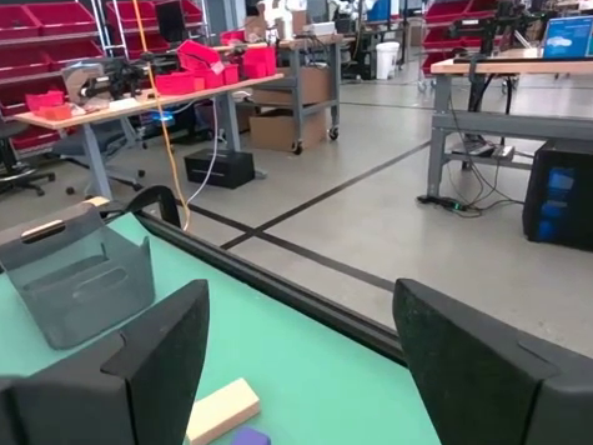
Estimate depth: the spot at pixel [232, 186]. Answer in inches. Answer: 119.2 inches
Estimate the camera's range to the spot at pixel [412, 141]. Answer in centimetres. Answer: 375.7 centimetres
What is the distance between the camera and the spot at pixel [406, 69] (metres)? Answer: 6.365 metres
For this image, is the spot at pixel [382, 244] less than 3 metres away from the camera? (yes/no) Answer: yes
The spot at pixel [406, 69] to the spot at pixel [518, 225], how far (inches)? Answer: 184.0 inches
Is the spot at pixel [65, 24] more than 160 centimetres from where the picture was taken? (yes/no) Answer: yes
